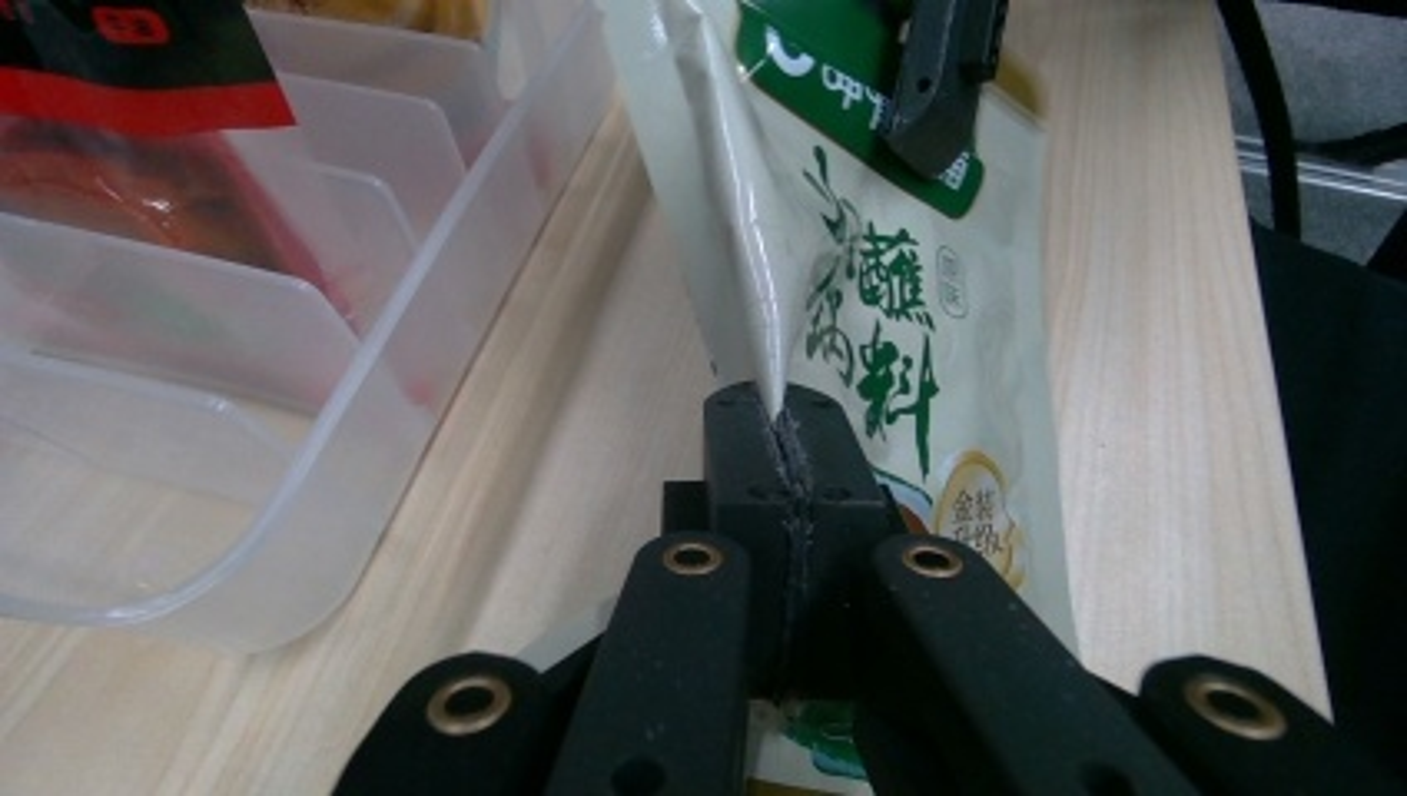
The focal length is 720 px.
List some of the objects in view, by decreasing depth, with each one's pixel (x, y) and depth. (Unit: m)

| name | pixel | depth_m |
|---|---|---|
| clear plastic container | [214, 452] | 0.142 |
| red and black packet | [131, 67] | 0.116 |

